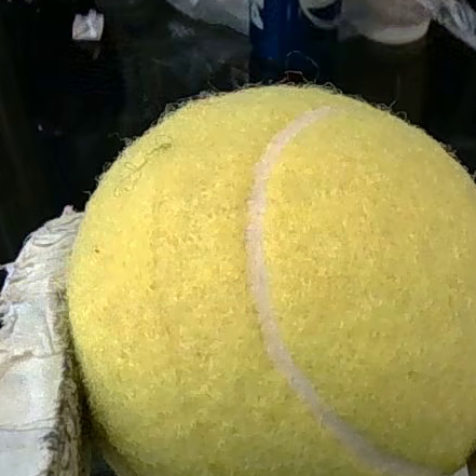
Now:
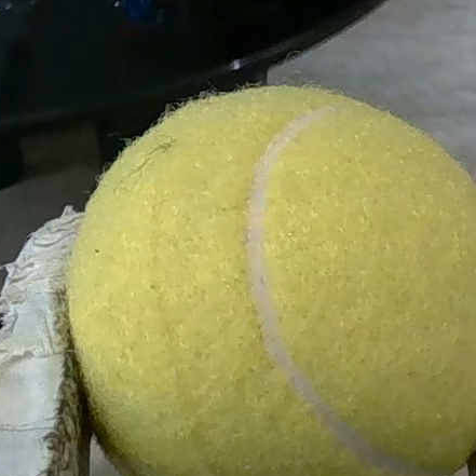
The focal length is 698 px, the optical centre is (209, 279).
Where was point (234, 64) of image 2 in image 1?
hidden
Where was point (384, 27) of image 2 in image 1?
out of view
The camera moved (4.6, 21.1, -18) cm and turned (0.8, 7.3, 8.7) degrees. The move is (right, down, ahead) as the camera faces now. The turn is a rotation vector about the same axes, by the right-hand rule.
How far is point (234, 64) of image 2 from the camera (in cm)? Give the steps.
Same point in image 1: hidden, so can't triangulate
Depth ≈ 51.9 cm
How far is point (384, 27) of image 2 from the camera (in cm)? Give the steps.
Same point in image 1: out of view, so can't triangulate
Depth ≈ 133.2 cm
